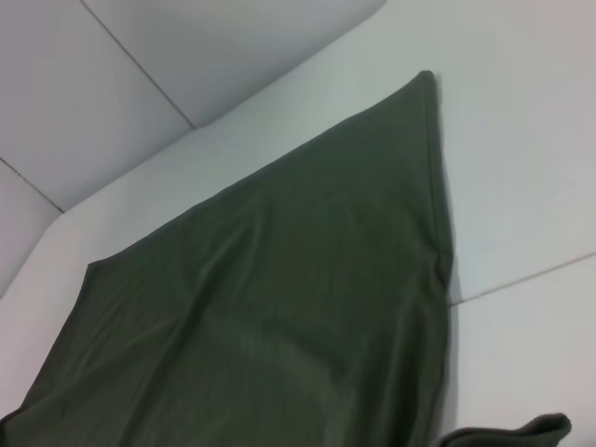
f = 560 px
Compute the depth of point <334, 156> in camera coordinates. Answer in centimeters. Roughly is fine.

59

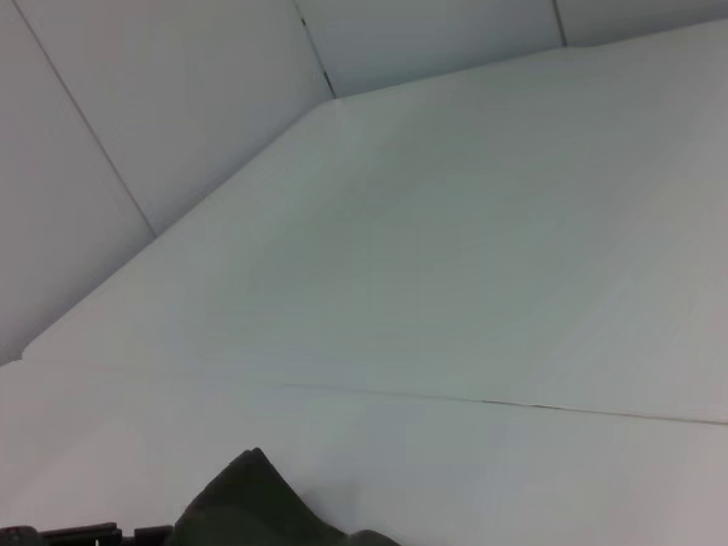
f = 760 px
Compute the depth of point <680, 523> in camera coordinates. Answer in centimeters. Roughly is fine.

32

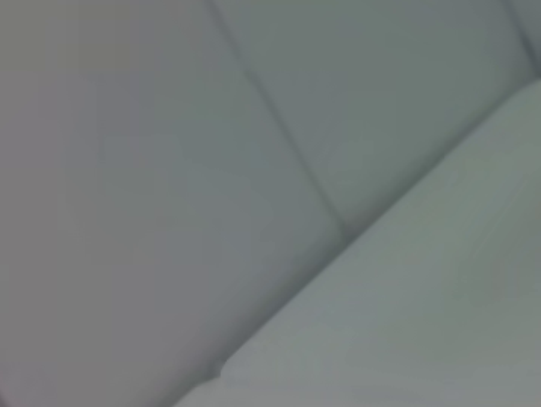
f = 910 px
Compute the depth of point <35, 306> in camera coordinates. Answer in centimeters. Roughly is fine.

86

